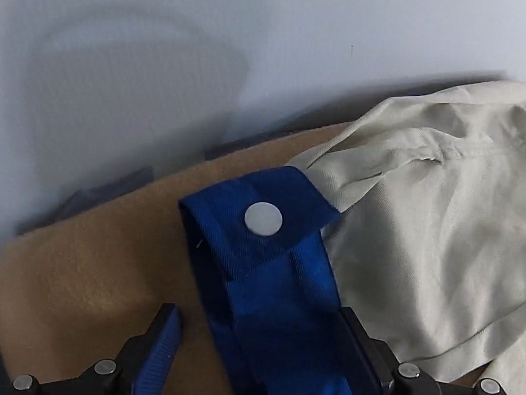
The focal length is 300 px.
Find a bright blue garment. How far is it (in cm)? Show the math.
Location: (270, 300)
Edges: (206, 315), (336, 290)
Span in the image = √((336 - 206)² + (315 - 290)²) = 132 px
Physical span ≈ 4.8 cm
Distance = focal length · physical span / span in the image = 300 · 4.8 / 132 = 10.9 cm
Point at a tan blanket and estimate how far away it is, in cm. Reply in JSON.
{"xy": [116, 245], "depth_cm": 11.5}
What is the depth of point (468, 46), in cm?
15.4
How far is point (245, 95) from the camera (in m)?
0.143
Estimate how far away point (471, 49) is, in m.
0.158
